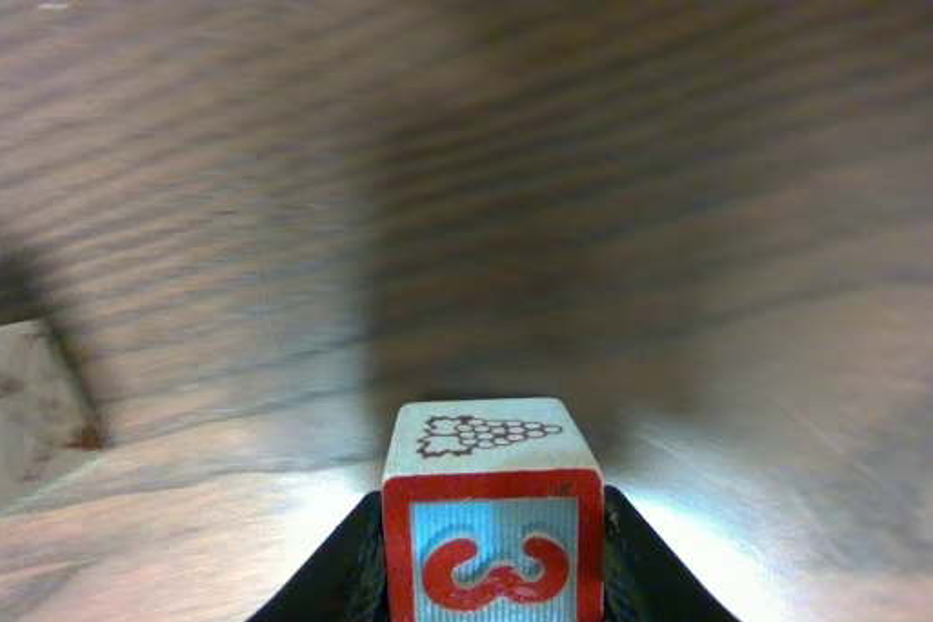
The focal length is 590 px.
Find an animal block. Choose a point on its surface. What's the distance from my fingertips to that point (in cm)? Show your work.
Where the fingertips would meet: at (482, 541), depth ~ 9.5 cm
Animal block: at (491, 471), depth ~ 7.7 cm
Ahead = object depth - fingertip depth = 7.7 - 9.5 = -1.8 cm
Right of the fingertips ~ 0.1 cm
Down from the fingertips ~ -1.6 cm
Distance = sqrt(ahead**2 + right**2 + down**2) = sqrt((-1.8)**2 + 0.1**2 + (-1.6)**2) = 2.4 cm
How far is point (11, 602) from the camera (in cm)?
12.6
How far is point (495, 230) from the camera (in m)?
0.10
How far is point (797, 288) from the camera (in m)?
0.10
